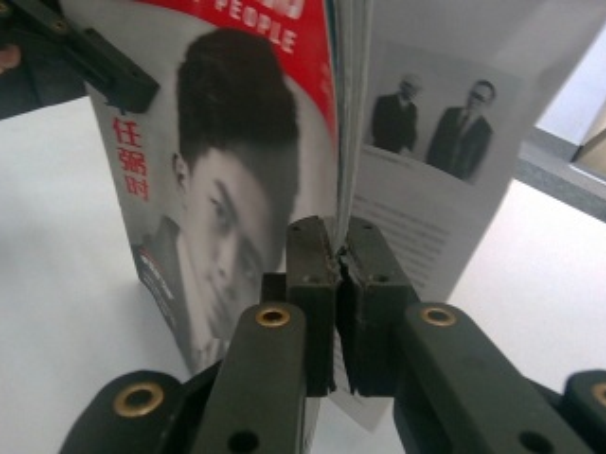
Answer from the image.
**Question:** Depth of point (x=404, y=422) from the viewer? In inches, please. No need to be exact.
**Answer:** 3

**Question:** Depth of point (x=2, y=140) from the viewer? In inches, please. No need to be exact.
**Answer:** 19

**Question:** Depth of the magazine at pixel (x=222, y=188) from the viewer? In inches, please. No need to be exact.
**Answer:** 7

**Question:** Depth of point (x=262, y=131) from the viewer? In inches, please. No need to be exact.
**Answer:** 6

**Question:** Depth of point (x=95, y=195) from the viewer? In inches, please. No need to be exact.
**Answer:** 16

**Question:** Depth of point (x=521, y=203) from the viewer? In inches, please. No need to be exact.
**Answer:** 17

